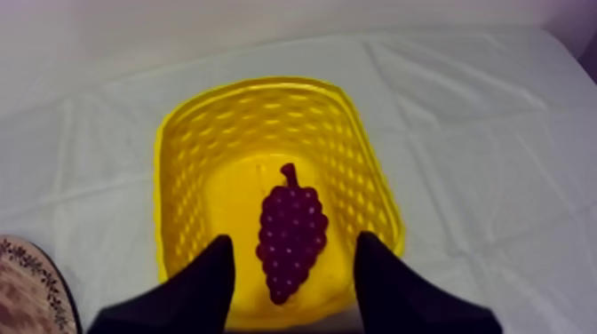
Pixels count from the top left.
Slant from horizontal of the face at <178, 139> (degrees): 85
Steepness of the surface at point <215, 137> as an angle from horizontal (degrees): 84
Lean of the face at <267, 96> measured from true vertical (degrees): 4
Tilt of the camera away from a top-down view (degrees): 32
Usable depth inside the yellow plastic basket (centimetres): 10.5
